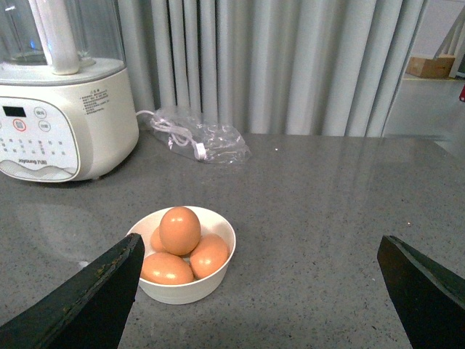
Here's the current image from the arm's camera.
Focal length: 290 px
Give the along-axis distance from the fingertip plane to the bowl at (213, 223). (in mm) Format: JSON
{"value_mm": 198}
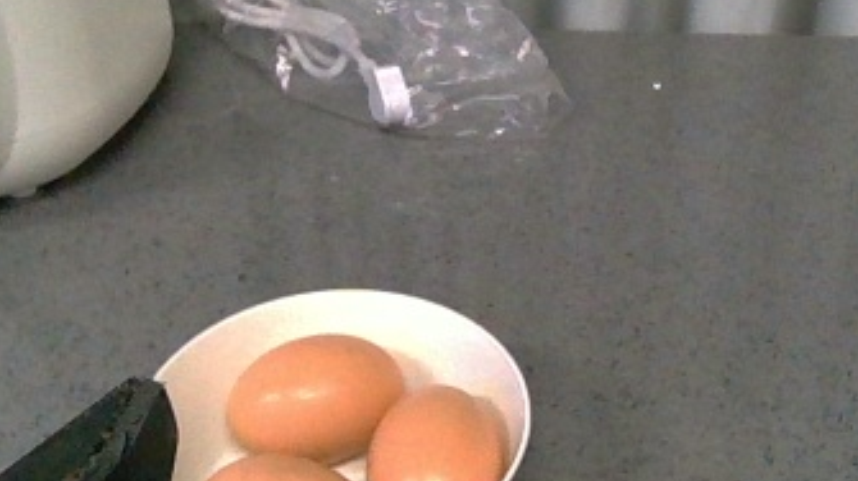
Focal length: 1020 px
Give the along-axis distance from the fingertip plane to the bowl at (436, 344). (in mm) Format: JSON
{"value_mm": 200}
